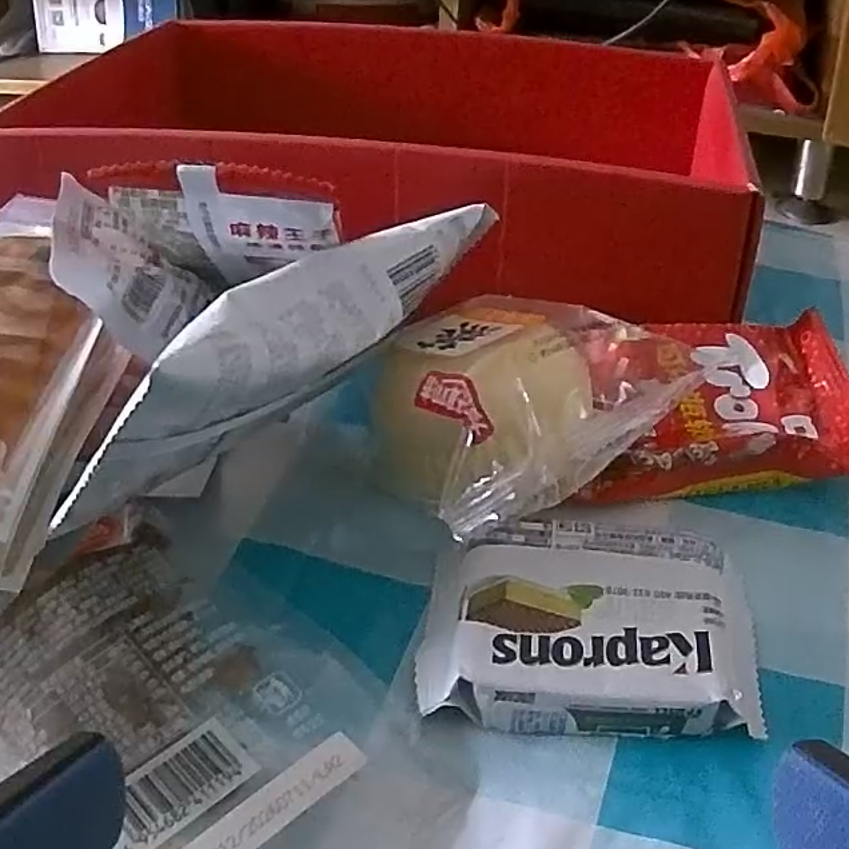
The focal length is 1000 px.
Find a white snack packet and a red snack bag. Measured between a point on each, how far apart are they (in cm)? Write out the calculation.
White snack packet: pixel (554, 626), depth ≈ 23.3 cm
Red snack bag: pixel (776, 410), depth ≈ 30.2 cm
Offset in the image plane ≈ 9.9 cm
Depth offset = 30.2 − 23.3 = 6.9 cm
Straight-line distance = √(offset in the image plane² + depth offset²) = √(9.9² + 6.9²) = 12.1 cm
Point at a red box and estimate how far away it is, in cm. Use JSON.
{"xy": [613, 168], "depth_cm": 29.4}
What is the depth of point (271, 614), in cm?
24.2
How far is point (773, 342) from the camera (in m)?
0.32
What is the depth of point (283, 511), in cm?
28.1
